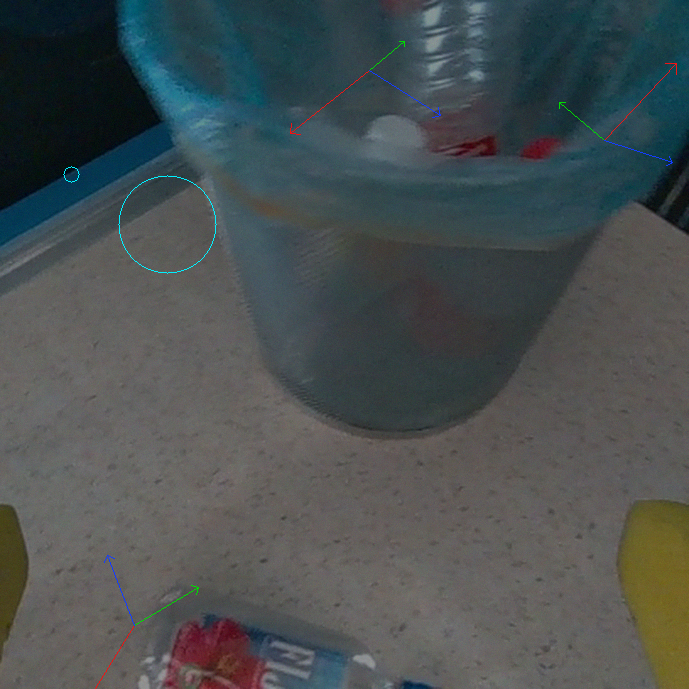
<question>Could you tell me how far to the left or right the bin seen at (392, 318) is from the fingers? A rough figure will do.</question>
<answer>Should be 37 mm to the right.</answer>
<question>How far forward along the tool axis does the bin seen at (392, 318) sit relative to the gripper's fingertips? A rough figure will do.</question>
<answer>213 mm in the pointing direction.</answer>
